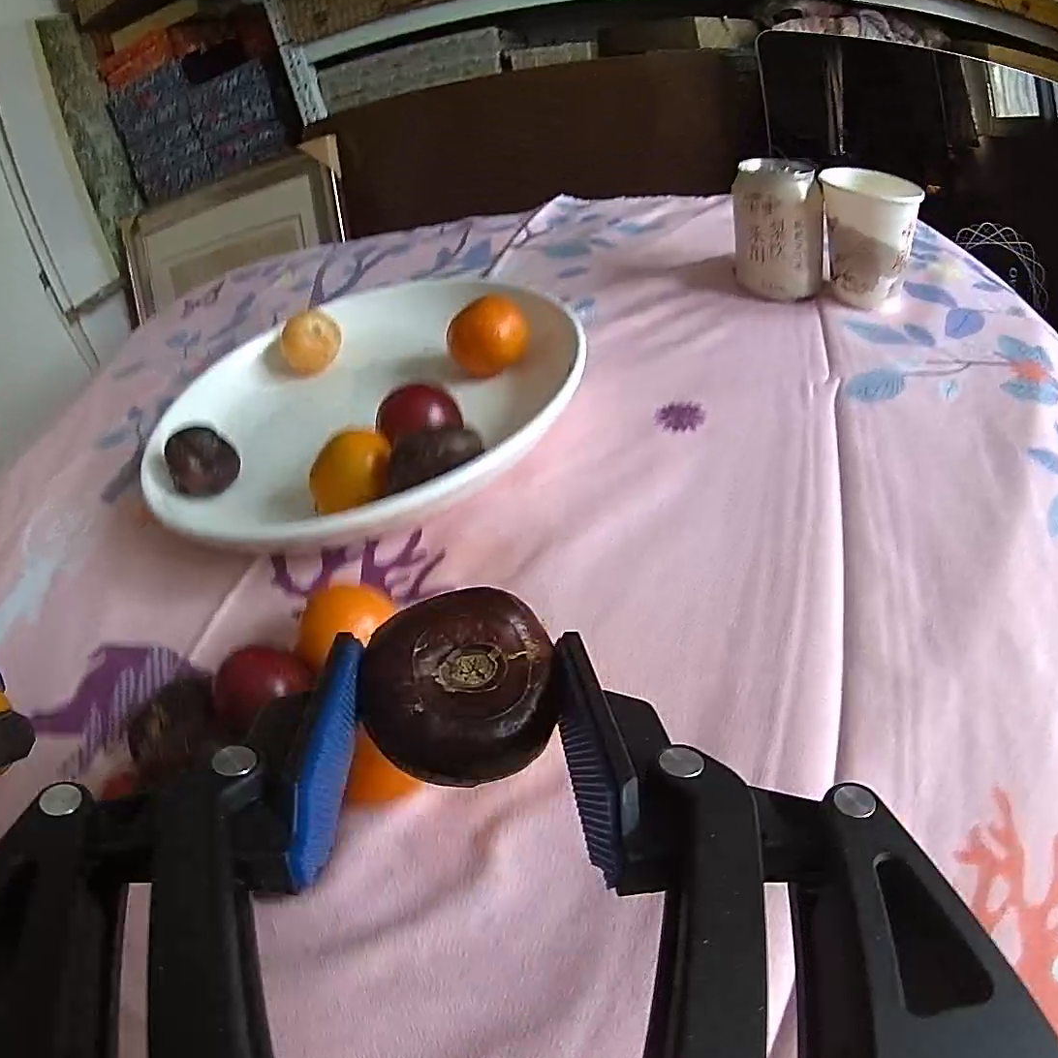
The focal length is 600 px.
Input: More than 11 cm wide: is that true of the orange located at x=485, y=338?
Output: no
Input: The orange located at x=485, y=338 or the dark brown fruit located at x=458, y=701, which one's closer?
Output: the dark brown fruit
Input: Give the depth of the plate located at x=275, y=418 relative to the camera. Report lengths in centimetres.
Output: about 36.4 cm
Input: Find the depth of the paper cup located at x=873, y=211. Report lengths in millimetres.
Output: about 265 mm
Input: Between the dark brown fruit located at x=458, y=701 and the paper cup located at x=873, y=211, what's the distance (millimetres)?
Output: about 363 mm
